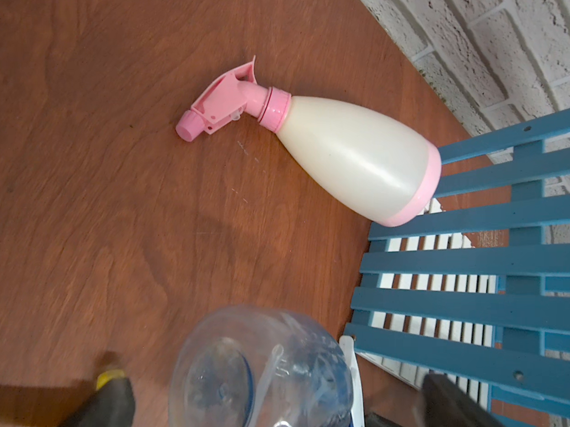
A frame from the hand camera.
1. How far is the cream-pink bottle near x=360, y=153 in front of your fingers, counting only the gripper's forward direction?
18 centimetres.
2. To get my fingers lined up with the cream-pink bottle near x=360, y=153, which way and how far do I move sideways?
Right 6 centimetres.
